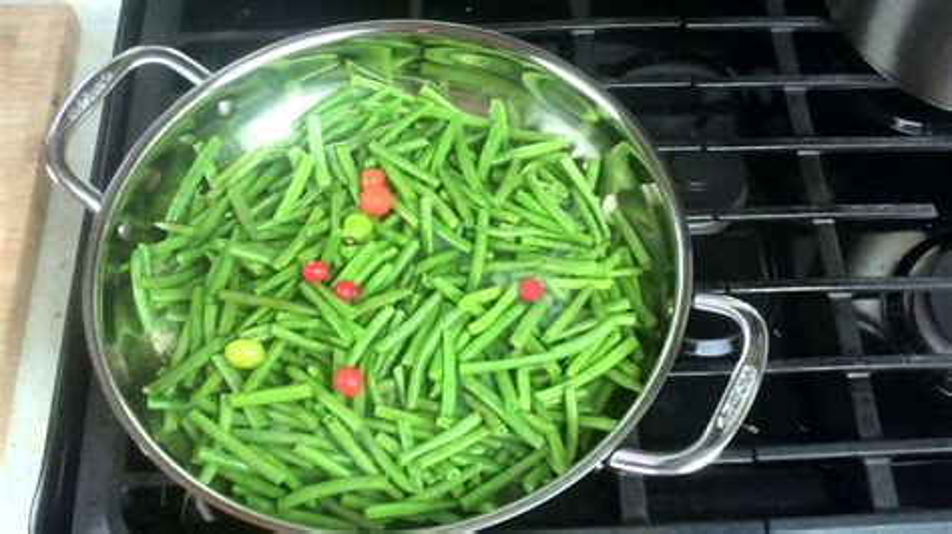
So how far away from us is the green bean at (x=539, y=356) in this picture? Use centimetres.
I'd estimate 104.1cm.
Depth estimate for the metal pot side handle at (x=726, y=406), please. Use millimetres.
Looks like 961mm.
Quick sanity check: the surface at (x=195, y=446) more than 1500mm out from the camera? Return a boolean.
False
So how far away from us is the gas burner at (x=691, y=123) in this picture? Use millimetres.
About 1159mm.
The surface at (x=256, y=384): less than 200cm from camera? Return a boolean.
True
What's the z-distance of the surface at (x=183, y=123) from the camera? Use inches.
Somewhere near 42.5in.
